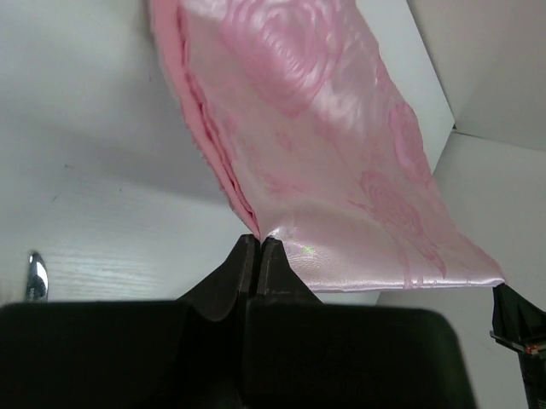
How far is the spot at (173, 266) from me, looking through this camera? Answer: 35.0cm
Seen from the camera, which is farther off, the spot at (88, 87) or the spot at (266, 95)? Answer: The spot at (266, 95)
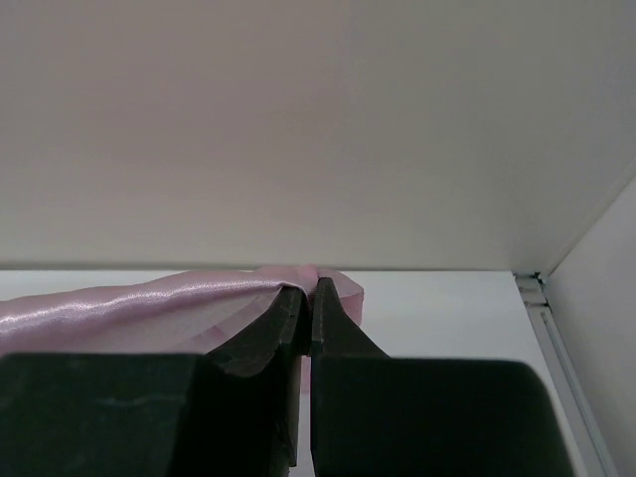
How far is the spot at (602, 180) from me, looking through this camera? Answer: 51.9cm
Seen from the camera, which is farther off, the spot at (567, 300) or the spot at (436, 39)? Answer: The spot at (567, 300)
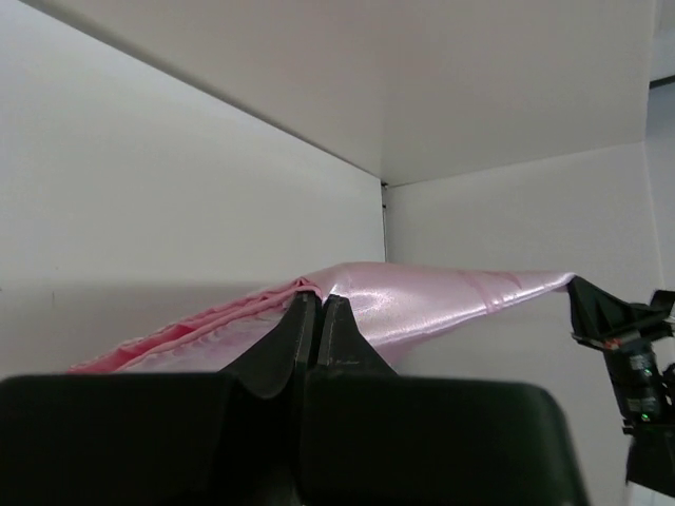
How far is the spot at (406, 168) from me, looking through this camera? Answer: 97.2cm
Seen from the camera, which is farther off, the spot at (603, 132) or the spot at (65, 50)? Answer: The spot at (603, 132)
